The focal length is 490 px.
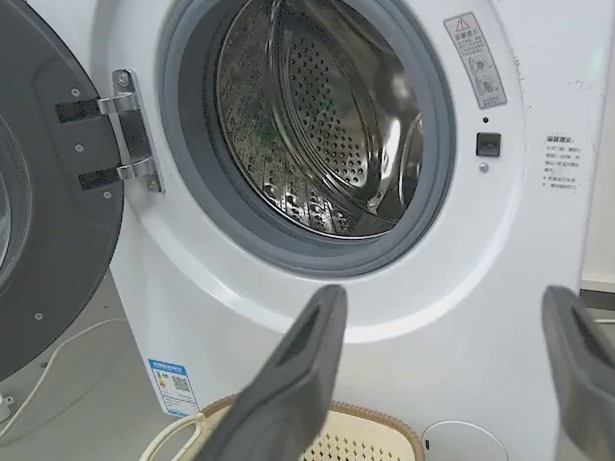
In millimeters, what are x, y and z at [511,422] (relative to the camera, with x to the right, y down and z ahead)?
(233, 224, 526)

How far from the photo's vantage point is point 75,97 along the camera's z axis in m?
0.59

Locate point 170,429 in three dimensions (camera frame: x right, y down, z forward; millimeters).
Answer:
(-161, 238, 624)

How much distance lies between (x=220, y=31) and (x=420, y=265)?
0.34 meters

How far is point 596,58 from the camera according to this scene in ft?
1.16

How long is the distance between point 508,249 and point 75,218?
0.47 meters

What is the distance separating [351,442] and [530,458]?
0.23 metres

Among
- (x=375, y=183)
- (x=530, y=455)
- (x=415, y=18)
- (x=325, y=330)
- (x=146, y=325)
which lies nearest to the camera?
(x=325, y=330)

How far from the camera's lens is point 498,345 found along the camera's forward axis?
0.49 meters

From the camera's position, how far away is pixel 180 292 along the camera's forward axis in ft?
2.30

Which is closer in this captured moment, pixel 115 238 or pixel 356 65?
pixel 115 238

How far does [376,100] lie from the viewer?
852mm

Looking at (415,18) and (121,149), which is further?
(121,149)

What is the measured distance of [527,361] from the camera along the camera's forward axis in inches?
19.02

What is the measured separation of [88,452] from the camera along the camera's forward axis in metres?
0.85

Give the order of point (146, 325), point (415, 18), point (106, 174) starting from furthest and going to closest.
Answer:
point (146, 325)
point (106, 174)
point (415, 18)

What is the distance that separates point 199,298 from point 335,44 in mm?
463

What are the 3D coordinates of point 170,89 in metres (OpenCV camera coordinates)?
(-0.144, -0.153, 0.600)

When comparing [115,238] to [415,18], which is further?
[115,238]

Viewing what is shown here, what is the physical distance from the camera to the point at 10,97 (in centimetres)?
55.0

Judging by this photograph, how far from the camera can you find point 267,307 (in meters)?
0.66

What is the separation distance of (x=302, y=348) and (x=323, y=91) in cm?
85.6

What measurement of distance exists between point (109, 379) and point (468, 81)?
0.89 m
